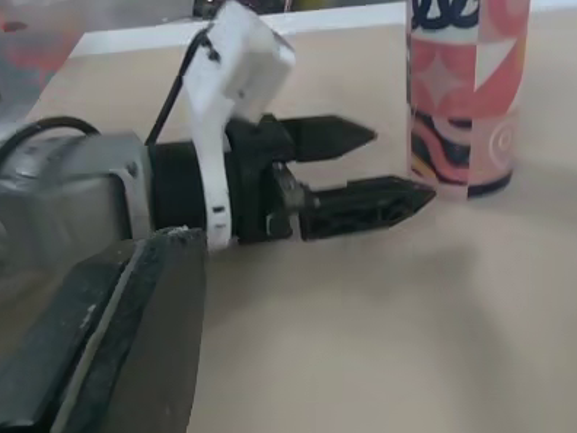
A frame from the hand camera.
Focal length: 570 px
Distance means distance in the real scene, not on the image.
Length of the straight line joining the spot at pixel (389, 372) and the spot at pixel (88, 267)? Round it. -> 18 centimeters
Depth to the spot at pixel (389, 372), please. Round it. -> 24 centimeters
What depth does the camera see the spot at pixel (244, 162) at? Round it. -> 28 centimeters
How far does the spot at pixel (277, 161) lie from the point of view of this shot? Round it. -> 29 centimeters
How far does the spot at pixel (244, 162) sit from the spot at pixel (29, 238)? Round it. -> 10 centimeters
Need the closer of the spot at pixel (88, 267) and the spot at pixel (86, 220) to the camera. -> The spot at pixel (88, 267)
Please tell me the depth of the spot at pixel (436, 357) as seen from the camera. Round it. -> 24 centimeters
